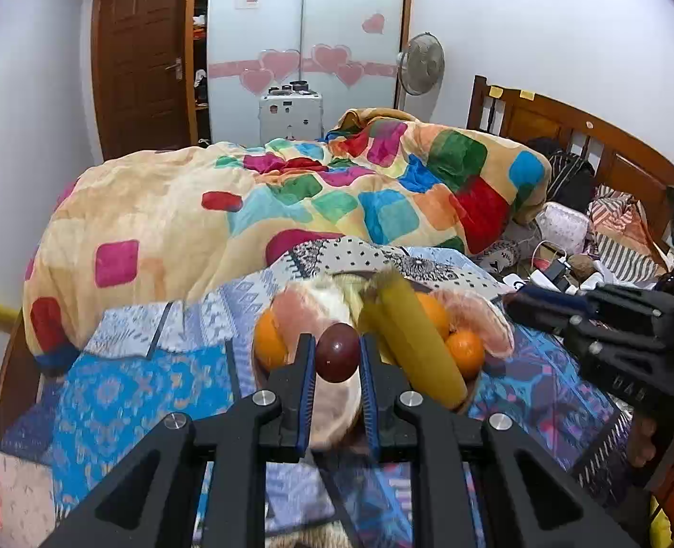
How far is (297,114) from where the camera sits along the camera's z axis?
144.9 cm

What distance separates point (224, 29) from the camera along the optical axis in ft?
4.07

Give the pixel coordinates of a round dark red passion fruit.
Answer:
(337,352)

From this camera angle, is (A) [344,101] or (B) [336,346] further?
(A) [344,101]

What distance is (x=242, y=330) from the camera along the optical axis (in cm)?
35.4

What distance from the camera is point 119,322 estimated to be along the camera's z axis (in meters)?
0.32

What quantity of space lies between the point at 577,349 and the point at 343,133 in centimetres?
110.4

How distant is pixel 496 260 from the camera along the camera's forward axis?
0.63 meters

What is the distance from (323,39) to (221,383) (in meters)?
2.09

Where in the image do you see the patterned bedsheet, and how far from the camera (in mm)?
(124, 376), 210 mm

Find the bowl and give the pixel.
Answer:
[262,371]

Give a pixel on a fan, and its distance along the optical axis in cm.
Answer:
(419, 64), 134.2 cm

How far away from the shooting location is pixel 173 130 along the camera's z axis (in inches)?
76.27

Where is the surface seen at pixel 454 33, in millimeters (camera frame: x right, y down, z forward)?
(735, -1508, 1259)

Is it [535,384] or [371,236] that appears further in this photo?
[371,236]

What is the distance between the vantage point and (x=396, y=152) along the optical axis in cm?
77.4

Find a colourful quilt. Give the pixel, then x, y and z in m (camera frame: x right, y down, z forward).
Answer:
(291, 190), at (-0.099, -0.181, 0.614)

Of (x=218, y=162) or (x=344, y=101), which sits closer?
(x=218, y=162)

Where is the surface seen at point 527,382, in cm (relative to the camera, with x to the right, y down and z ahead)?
(17.9, 10.3, 22.0)

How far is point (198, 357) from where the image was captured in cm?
24.0

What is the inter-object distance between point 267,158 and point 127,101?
198.5 cm

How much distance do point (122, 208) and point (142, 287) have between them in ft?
0.72

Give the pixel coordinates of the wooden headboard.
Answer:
(577,128)
